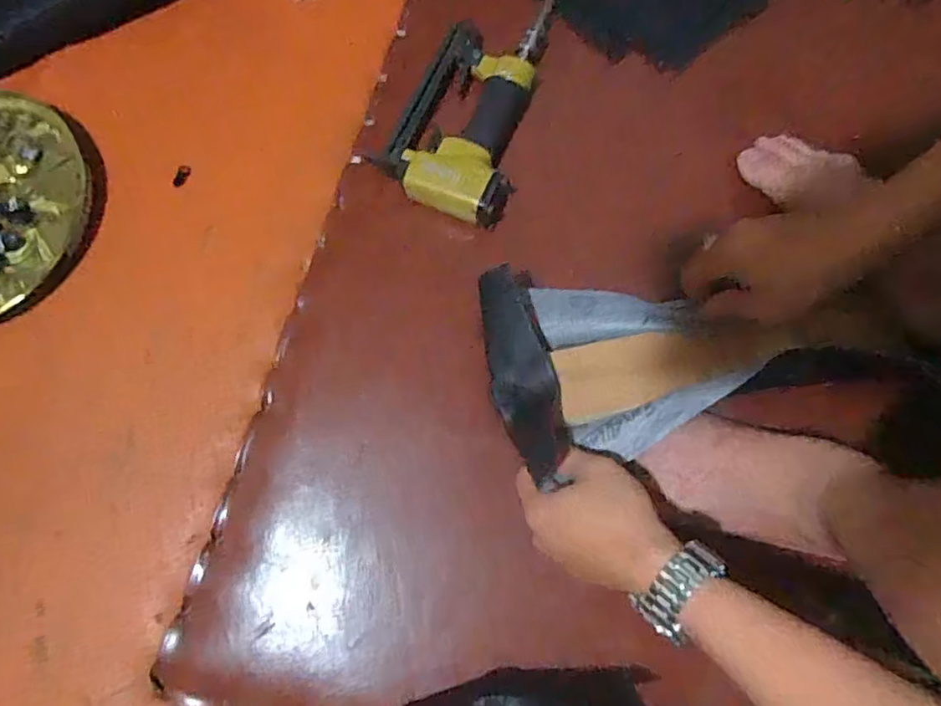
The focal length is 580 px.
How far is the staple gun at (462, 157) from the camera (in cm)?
58.8
